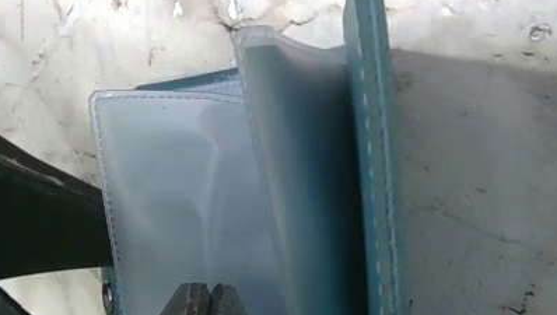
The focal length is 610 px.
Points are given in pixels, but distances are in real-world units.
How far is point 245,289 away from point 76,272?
0.403ft

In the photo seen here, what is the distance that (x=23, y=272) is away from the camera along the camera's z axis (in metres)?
0.166

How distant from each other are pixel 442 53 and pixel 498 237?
4.1cm

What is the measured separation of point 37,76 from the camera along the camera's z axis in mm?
245

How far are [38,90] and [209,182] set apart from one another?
0.445 ft

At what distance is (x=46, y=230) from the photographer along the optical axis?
0.156m

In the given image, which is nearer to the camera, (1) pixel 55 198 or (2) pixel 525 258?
(2) pixel 525 258

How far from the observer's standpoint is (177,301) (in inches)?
4.88

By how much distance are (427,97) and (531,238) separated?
3.7cm

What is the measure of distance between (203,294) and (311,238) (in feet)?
0.091

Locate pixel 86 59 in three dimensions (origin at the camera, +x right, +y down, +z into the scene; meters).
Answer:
(-0.071, -0.035, 0.221)

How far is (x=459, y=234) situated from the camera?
136 millimetres

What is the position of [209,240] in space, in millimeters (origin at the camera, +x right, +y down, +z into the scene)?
(-17, 20, 145)

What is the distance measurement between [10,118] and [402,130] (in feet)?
0.619

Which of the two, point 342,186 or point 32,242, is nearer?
point 342,186

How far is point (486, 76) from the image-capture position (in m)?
0.131

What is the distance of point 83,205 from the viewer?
15.1cm

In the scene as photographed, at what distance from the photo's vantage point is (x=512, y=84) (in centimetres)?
12.7

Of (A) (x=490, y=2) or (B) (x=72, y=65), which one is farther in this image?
(B) (x=72, y=65)

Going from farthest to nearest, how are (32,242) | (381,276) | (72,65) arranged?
1. (72,65)
2. (32,242)
3. (381,276)

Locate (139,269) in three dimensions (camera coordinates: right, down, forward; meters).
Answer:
(-0.036, 0.029, 0.154)

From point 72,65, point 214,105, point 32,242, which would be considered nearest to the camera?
point 214,105

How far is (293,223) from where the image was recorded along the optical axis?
0.123 meters
